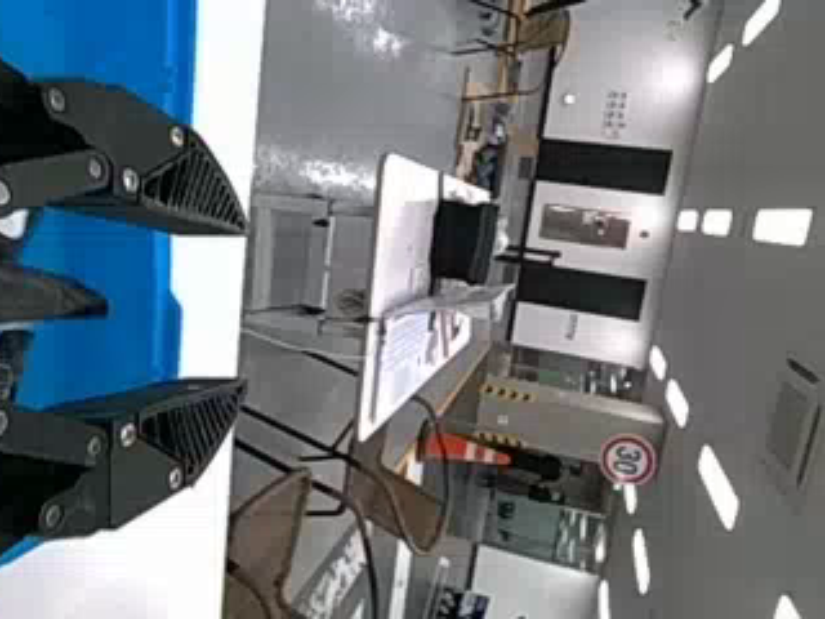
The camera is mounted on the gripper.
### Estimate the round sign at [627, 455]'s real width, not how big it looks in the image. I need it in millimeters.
467 mm

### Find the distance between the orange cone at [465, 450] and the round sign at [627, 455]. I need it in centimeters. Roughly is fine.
145 cm

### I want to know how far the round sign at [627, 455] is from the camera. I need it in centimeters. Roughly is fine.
497 cm

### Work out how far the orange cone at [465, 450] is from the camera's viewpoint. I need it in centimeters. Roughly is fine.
499 cm

